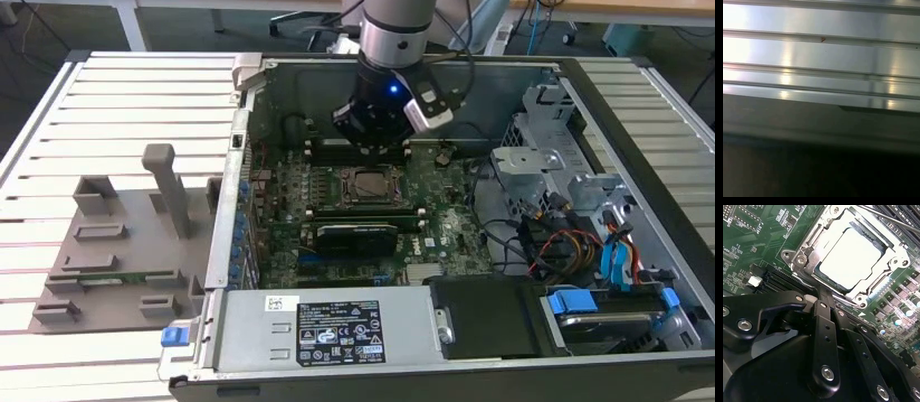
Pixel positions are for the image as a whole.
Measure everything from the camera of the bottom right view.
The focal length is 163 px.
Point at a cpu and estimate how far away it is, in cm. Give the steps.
Position in the image: (851, 256)
Edges: (835, 282), (867, 239)
Size in pixels = sqrt((867 - 835)^2 + (282 - 239)^2) = 54 px
Real size ≈ 4.4 cm
Depth = focal length * real size / size in pixels = 163 * 4.4 / 54 = 13.3 cm
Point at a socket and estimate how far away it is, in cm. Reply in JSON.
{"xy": [801, 257], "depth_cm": 14.1}
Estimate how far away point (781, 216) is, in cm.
12.8
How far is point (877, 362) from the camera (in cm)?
9.8
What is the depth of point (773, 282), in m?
0.15
